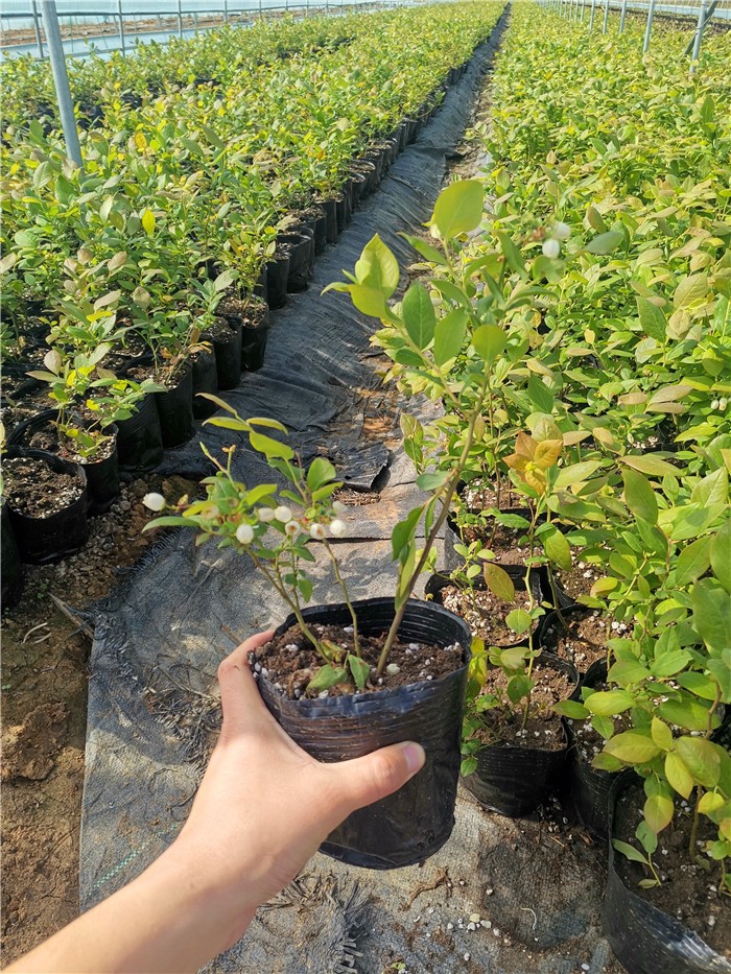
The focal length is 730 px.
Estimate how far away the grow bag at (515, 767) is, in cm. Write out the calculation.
Endpoints: (574, 668), (484, 808)
Actual size: about 18.5 cm
Apparent size = sqrt((574 - 484)^2 + (808 - 668)^2) = 166 px
Depth = focal length * actual size / apparent size = 730 * 18.5 / 166 = 81.4 cm
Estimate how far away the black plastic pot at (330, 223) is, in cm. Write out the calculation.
Endpoints: (327, 200), (334, 242)
Actual size: about 15.9 cm
Apparent size = sqrt((334 - 327)^2 + (242 - 200)^2) = 43 px
Depth = focal length * actual size / apparent size = 730 * 15.9 / 43 = 269.9 cm
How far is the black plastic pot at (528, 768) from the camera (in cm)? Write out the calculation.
Endpoints: (574, 668), (484, 808)
Actual size: about 18.5 cm
Apparent size = sqrt((574 - 484)^2 + (808 - 668)^2) = 166 px
Depth = focal length * actual size / apparent size = 730 * 18.5 / 166 = 81.4 cm
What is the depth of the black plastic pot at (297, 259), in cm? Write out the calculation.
Endpoints: (292, 232), (303, 290)
Actual size: about 18.0 cm
Apparent size = sqrt((303 - 292)^2 + (290 - 232)^2) = 59 px
Depth = focal length * actual size / apparent size = 730 * 18.0 / 59 = 222.7 cm
